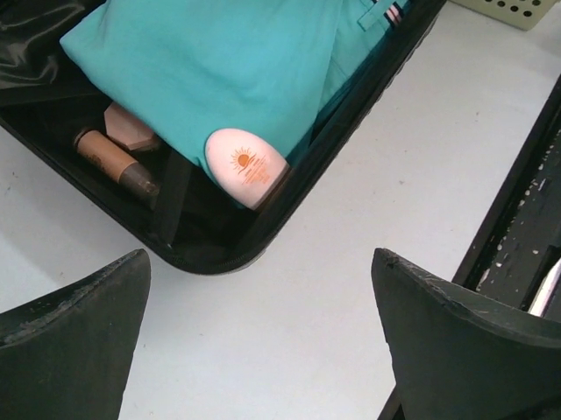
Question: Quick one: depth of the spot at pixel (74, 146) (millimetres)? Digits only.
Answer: 392

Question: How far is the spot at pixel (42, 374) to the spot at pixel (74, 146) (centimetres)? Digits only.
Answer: 37.5

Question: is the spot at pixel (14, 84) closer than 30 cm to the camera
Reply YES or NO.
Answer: NO

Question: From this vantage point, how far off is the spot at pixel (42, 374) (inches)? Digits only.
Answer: 2.9

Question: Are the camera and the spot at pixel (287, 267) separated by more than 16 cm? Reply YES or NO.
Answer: YES

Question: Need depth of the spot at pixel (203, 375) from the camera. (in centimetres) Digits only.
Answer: 35.0

